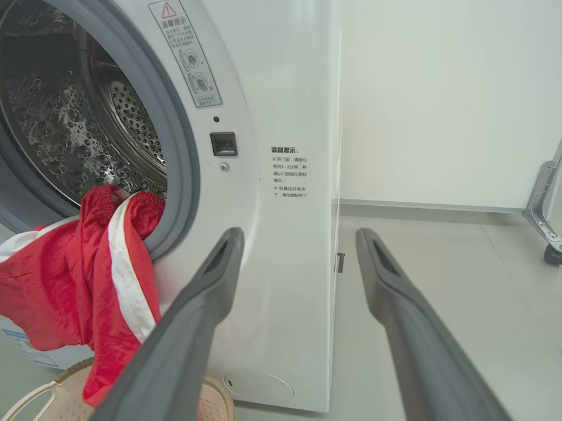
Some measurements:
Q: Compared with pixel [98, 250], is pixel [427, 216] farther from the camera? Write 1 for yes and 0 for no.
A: 1
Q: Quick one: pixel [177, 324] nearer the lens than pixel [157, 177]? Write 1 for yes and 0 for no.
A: 1
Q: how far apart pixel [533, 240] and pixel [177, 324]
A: Roughly 111.3 cm.
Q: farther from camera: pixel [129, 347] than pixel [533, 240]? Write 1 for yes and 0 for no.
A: 0
